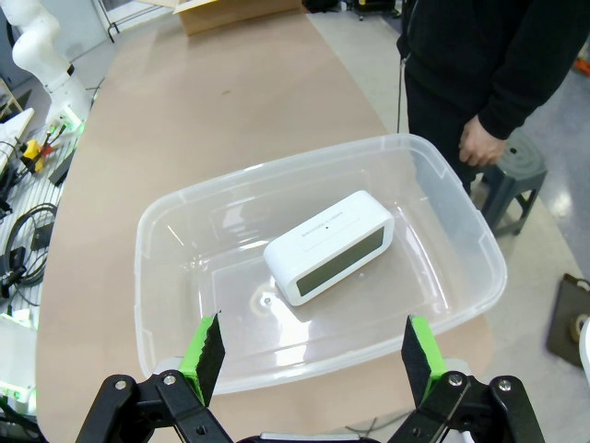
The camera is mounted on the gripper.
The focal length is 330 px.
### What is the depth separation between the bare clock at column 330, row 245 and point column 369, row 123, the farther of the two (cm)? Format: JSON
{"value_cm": 19.3}

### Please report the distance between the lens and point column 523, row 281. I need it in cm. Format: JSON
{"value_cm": 118.9}

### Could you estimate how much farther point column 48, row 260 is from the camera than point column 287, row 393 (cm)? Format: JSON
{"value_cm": 13.6}

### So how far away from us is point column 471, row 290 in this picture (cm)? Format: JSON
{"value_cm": 30.3}

